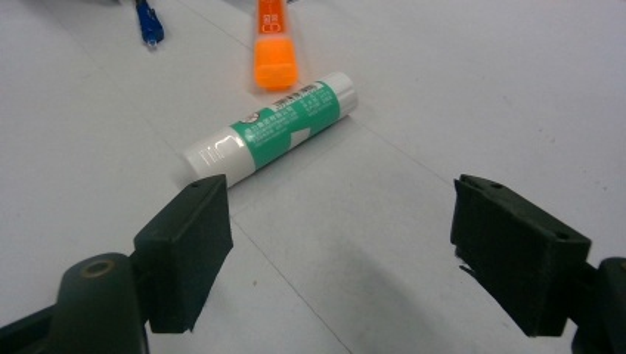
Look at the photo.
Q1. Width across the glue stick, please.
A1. ~2.4cm.

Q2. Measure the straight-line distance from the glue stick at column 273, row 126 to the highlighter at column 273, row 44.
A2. ~8.1cm.

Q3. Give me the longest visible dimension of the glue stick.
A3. ~9.5cm.

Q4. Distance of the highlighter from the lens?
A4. ~20.9cm.

